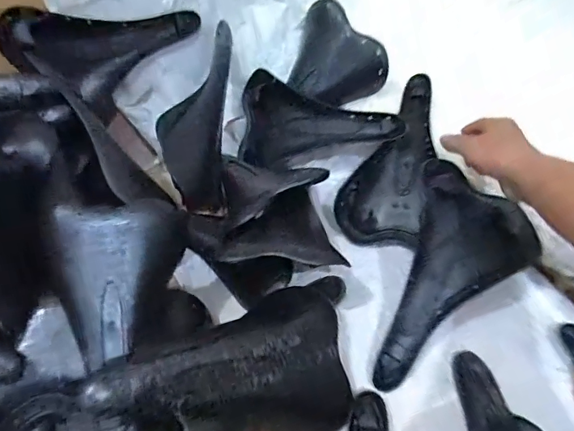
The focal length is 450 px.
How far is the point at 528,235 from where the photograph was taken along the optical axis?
497 millimetres

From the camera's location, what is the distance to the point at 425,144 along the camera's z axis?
0.600 meters

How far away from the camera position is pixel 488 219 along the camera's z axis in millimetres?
504

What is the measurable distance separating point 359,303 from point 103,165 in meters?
0.358

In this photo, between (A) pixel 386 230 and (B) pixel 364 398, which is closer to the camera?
(B) pixel 364 398

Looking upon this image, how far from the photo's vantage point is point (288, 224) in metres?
0.539

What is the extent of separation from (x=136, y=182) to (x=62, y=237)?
0.514ft

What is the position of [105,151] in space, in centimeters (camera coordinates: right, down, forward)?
(-22.8, -8.1, 56.0)

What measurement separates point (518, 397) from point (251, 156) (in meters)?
0.467

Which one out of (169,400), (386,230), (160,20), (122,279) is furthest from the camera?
(160,20)

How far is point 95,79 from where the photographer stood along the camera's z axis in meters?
0.621

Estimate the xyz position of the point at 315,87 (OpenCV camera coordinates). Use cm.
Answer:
(4.3, -18.8, 65.5)

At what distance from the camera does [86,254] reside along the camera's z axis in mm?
436

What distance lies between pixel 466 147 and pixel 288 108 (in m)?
0.283

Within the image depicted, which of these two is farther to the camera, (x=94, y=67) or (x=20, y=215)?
(x=94, y=67)

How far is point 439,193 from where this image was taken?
50.6 cm

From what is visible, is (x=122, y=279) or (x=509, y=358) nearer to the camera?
(x=122, y=279)

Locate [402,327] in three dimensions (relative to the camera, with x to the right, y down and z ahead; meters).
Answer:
(0.127, 0.123, 0.491)

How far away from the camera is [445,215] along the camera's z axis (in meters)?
0.508

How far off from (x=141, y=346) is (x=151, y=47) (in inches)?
16.95

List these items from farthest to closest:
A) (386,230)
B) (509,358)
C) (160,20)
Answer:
1. (160,20)
2. (386,230)
3. (509,358)

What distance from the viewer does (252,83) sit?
67.1 cm

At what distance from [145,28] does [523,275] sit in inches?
23.42
